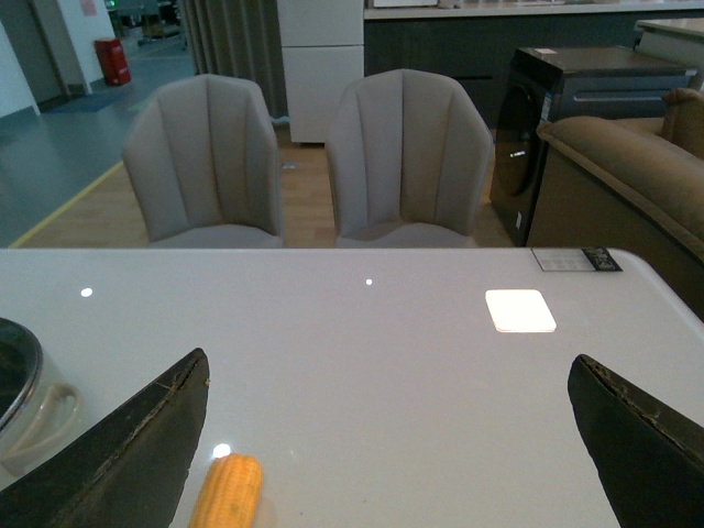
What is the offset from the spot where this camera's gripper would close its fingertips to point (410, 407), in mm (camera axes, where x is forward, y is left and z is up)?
(418, -62, -141)

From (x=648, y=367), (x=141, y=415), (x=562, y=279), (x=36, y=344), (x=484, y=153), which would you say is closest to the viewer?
(x=141, y=415)

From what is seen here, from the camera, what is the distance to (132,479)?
2.79 inches

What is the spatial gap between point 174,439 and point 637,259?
89.9 centimetres

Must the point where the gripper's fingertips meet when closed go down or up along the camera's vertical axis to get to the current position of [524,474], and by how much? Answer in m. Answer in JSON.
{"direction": "down", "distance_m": 0.187}

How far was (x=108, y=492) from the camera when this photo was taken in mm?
65

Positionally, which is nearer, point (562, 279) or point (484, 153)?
point (562, 279)

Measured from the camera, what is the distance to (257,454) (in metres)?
0.46

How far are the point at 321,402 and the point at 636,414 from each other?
476 millimetres

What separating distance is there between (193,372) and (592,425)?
8.4 cm

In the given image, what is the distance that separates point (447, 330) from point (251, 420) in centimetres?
29.9

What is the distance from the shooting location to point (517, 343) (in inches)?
24.07

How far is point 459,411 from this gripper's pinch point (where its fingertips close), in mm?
453

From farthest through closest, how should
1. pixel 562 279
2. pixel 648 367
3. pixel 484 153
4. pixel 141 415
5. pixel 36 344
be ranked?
1. pixel 484 153
2. pixel 562 279
3. pixel 648 367
4. pixel 36 344
5. pixel 141 415

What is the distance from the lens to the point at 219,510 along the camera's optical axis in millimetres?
359

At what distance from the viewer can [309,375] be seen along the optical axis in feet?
1.85

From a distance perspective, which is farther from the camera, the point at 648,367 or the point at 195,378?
the point at 648,367

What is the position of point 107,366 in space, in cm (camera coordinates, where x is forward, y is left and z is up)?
(57.9, 32.6, -13.0)

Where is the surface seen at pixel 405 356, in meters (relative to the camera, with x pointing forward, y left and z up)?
(0.591, -0.072, -0.118)

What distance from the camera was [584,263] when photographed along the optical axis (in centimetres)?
77.7

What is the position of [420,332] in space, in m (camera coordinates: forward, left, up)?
(0.631, -0.099, -0.091)

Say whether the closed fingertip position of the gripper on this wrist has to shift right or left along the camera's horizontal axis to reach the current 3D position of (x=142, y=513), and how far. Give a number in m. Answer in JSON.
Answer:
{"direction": "left", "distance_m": 0.044}

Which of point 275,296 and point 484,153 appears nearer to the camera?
point 275,296

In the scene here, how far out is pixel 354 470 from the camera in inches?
17.66

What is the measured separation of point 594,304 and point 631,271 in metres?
0.14

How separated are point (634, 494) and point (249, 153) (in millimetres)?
1249

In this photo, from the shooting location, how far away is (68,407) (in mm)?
397
